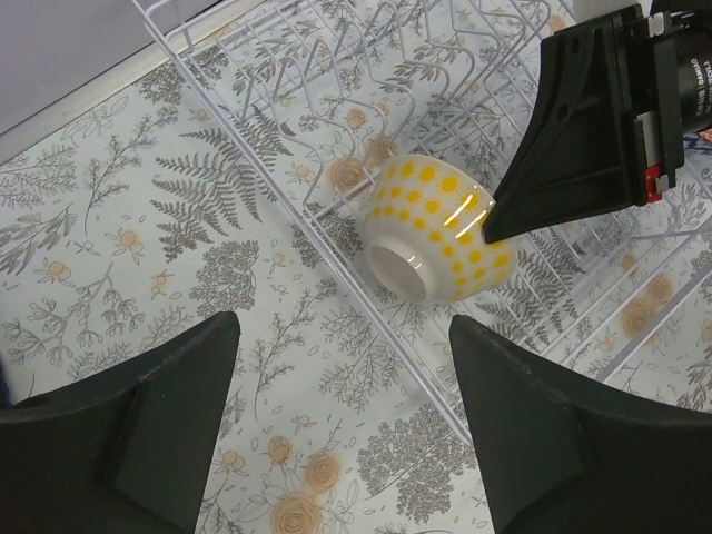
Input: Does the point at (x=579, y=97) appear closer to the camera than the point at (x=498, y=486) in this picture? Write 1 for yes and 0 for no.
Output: 0
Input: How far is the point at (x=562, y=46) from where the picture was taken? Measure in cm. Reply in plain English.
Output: Relative to the camera, the point at (x=562, y=46) sits at a depth of 24.1 cm.
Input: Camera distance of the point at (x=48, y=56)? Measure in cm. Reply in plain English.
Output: The depth of the point at (x=48, y=56) is 33.6 cm.
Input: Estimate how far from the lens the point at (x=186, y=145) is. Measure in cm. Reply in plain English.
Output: The distance between the lens and the point at (x=186, y=145) is 37.3 cm.
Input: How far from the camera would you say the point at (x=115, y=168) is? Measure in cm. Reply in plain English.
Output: The point at (x=115, y=168) lies at roughly 36.0 cm from the camera.
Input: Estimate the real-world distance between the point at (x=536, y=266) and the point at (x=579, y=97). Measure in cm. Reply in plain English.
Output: The direct distance between the point at (x=536, y=266) and the point at (x=579, y=97) works out to 21.3 cm.
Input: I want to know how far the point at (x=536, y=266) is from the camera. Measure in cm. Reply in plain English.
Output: The distance from the camera to the point at (x=536, y=266) is 41.2 cm.
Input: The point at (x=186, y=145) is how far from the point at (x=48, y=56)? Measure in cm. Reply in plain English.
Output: Measured in 3D, the distance from the point at (x=48, y=56) to the point at (x=186, y=145) is 11.8 cm.
